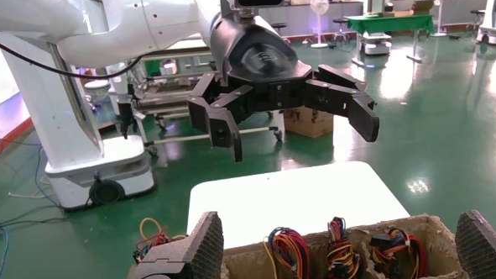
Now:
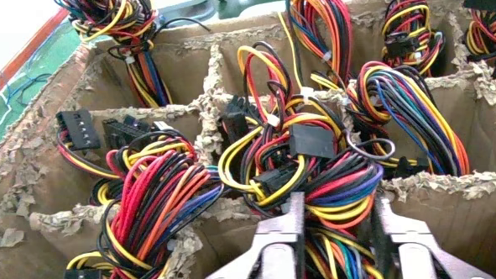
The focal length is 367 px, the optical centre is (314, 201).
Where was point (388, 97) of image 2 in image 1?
out of view
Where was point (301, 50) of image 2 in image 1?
[278, 264]
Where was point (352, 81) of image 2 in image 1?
out of view
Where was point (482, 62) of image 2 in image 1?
[382, 274]
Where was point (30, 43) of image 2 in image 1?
out of view
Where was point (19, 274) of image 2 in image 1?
out of view
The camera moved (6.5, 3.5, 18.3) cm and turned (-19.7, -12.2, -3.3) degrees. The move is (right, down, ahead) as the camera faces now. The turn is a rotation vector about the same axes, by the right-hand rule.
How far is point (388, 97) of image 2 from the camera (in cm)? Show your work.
Same point in image 1: out of view, so can't triangulate
Depth by eye ≈ 17.8 cm
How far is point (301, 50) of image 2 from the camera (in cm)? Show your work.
Same point in image 1: (278, 264)
Lens distortion: small
Corrected for the turn = (278, 264) rotated by (19.7, 12.2, 3.3) degrees = (357, 136)
Shift in y = 136 − 50 = 86 px
Pixels from centre = 136 − 201 = -65 px
Depth = (focal length × move down − pixels from centre × move ahead) ÷ shift = (367 × 3.5 − (-65) × 18.3) ÷ 86 = (1284.5 − (-1189.5)) ÷ 86 = 2474 ÷ 86 = 28.8 cm
